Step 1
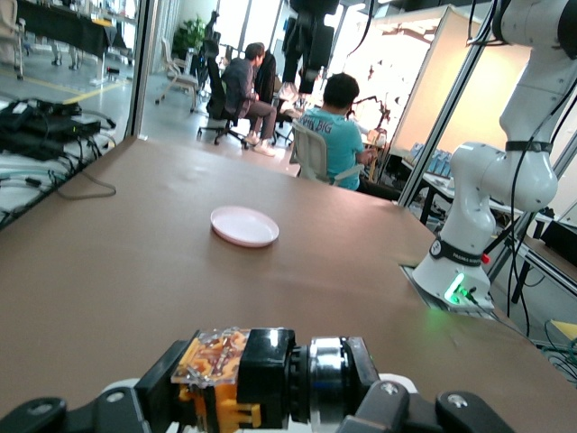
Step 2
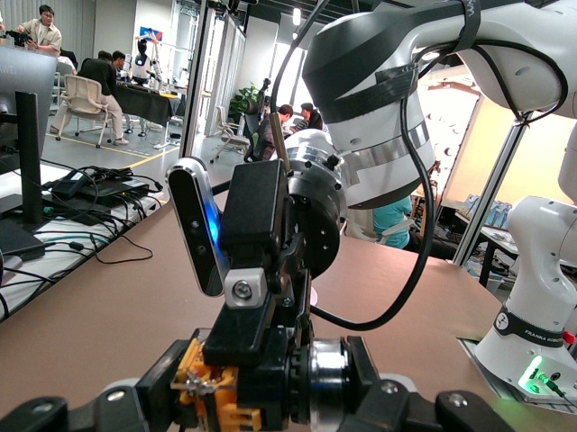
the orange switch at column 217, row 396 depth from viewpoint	11.5 cm
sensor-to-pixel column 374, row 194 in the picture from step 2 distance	33.7 cm
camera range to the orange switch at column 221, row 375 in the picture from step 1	12.0 cm
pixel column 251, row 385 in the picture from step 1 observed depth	11.6 cm
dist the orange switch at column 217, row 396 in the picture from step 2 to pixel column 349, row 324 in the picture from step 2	29.4 cm
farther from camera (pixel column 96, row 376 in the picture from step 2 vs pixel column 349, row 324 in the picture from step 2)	pixel column 96, row 376 in the picture from step 2
